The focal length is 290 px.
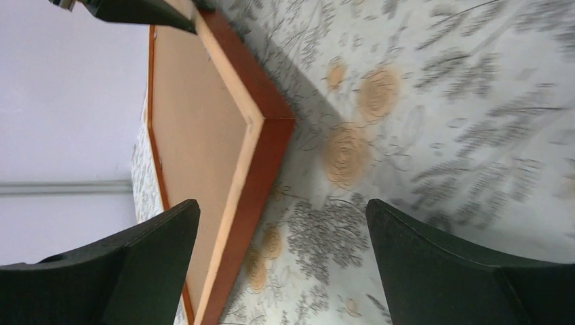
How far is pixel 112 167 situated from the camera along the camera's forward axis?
2.718ft

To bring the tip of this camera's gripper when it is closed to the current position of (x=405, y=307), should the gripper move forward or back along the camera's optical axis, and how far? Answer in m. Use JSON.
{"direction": "back", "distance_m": 0.048}

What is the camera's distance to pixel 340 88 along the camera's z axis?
7.39 inches

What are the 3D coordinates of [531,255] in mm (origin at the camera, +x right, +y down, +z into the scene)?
(90, 33, 107)

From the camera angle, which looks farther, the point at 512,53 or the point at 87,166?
the point at 87,166

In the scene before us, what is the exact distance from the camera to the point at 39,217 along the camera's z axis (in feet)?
2.338

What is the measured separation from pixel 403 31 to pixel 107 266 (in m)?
0.163

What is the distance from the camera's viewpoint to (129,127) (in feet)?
2.524

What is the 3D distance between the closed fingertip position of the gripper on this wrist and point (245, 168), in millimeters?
31

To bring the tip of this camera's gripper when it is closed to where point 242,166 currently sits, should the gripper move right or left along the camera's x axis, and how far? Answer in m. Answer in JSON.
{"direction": "left", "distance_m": 0.024}

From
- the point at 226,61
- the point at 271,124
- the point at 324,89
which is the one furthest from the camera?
the point at 324,89

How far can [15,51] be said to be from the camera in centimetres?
55.4

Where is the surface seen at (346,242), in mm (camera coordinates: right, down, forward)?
(35, 48, 180)

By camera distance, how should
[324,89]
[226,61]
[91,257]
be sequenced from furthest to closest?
[324,89] → [226,61] → [91,257]

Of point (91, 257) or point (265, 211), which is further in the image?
point (265, 211)

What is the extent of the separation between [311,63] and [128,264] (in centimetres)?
17.7

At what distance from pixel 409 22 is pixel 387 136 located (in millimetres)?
59

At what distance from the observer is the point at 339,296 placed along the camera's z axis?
0.183 meters

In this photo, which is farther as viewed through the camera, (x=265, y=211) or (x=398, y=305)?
(x=265, y=211)

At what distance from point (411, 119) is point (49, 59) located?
72.9cm

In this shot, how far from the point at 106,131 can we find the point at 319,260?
0.753m

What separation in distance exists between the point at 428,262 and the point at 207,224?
271 mm

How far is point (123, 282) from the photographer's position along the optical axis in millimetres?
78

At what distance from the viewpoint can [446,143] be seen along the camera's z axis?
0.436ft

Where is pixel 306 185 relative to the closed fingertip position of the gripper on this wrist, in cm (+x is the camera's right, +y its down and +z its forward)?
(1.5, -0.4, 6.2)

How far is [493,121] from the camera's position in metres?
0.118

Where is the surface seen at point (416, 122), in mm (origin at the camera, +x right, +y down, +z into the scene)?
(64, -22, 145)
